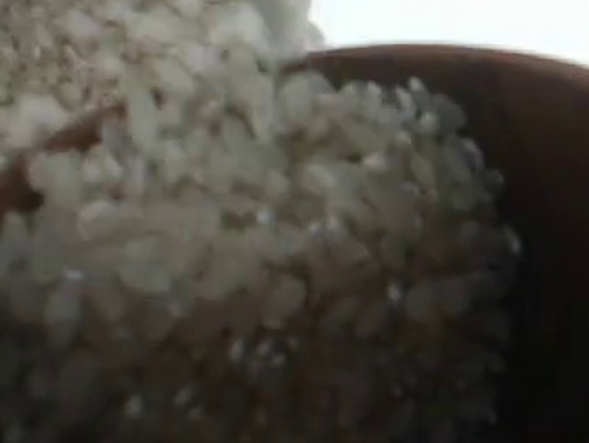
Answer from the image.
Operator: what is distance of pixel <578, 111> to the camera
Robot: 9.6 centimeters
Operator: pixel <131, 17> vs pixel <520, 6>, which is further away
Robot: Pixel <520, 6>
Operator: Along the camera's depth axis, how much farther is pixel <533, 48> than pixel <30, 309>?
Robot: 16.7 centimeters
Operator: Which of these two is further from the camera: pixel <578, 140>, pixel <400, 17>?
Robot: Pixel <400, 17>
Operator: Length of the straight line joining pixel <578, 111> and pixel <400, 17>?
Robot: 13.6 centimeters
